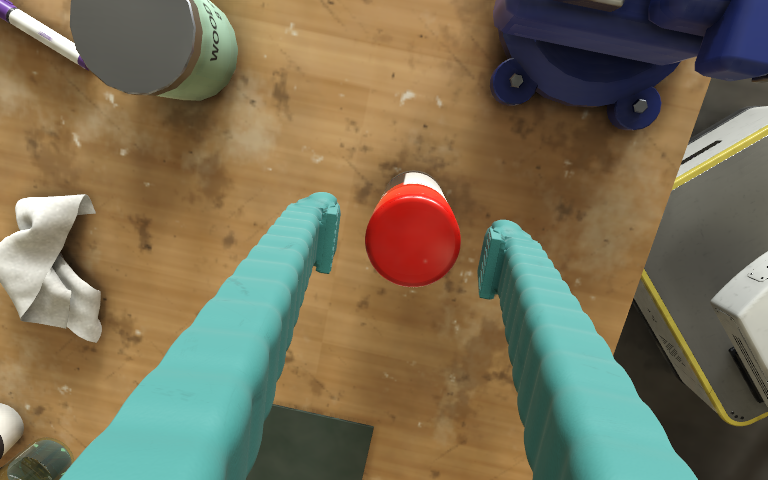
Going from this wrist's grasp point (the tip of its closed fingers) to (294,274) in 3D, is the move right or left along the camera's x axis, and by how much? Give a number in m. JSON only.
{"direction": "left", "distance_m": 0.050}

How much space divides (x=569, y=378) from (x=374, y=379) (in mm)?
451

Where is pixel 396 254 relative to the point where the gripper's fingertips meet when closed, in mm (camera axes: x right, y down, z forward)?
(-9, 8, 0)

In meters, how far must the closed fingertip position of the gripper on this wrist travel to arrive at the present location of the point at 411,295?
0.22

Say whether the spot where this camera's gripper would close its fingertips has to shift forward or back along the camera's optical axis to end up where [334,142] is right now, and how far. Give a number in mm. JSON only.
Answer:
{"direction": "forward", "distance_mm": 183}

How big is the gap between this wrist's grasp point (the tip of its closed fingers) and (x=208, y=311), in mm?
192

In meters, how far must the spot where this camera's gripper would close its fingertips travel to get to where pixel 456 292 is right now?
0.23

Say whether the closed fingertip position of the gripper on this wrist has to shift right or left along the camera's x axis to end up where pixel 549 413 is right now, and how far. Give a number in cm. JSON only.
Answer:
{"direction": "right", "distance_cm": 2.4}

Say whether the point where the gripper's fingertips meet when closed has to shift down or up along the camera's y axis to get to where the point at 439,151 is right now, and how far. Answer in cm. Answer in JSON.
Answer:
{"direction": "up", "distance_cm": 9.5}

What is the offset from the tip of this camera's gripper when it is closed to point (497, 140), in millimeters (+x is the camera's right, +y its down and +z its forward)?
(101, -106, 171)

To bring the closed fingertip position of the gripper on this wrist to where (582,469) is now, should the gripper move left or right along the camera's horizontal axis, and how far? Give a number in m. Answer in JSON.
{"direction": "right", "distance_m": 0.021}

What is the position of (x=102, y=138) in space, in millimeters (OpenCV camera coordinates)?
(-309, -111, 500)

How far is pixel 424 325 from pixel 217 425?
1.492ft

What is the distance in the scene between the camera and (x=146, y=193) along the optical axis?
511mm

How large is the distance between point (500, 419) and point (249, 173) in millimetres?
408

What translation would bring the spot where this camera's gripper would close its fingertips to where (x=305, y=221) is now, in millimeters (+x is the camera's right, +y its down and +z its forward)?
(-59, -12, -58)

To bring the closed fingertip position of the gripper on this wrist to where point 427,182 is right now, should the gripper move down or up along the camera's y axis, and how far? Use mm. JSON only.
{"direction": "up", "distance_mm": 51}

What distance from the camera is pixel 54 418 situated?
0.59 m

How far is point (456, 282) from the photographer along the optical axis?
0.51 m

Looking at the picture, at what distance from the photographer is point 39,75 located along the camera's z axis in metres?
0.49
